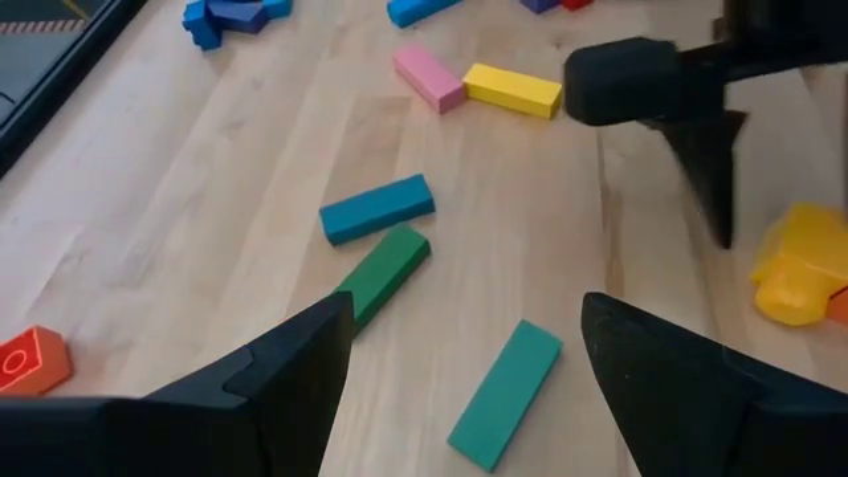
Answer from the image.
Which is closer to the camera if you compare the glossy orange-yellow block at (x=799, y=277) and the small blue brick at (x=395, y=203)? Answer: The glossy orange-yellow block.
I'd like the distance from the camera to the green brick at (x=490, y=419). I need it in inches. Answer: 8 inches.
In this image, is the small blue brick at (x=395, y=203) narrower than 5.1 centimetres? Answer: Yes.
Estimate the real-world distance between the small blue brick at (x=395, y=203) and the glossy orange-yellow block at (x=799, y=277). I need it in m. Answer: 0.22 metres.
